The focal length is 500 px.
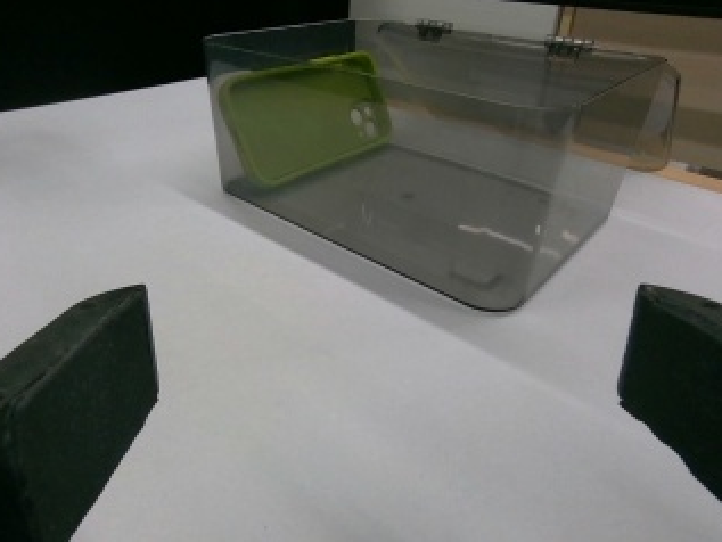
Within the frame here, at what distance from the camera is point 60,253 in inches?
10.64

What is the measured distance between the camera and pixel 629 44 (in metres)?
1.273

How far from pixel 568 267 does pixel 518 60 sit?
158 mm

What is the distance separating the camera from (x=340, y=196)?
0.269 meters

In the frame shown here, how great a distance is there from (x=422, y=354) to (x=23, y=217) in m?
0.265

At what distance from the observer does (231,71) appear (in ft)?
0.930

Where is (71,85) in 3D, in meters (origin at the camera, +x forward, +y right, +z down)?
(0.942, -0.566, -0.364)

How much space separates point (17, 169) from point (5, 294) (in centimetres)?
18.0

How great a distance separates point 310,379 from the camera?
7.88 inches

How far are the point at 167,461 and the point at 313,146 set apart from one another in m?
0.171

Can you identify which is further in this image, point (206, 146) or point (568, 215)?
point (206, 146)

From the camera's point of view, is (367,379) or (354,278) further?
(354,278)

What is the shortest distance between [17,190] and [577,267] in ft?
1.214

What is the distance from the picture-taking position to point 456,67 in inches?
14.67

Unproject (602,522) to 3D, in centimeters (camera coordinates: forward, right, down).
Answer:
(15.5, 7.4, 7.8)

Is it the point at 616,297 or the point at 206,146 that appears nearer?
the point at 616,297

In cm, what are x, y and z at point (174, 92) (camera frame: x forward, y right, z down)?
(57.2, -22.0, -21.0)

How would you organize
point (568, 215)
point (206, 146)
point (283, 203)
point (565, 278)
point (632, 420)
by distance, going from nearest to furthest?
point (632, 420) < point (568, 215) < point (565, 278) < point (283, 203) < point (206, 146)

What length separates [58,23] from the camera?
88.7 centimetres

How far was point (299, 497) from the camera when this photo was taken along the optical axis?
0.157 metres

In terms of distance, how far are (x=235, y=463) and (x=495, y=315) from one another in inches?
5.38

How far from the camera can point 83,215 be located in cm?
30.8

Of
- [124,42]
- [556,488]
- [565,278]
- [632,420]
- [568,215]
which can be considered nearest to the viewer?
[556,488]
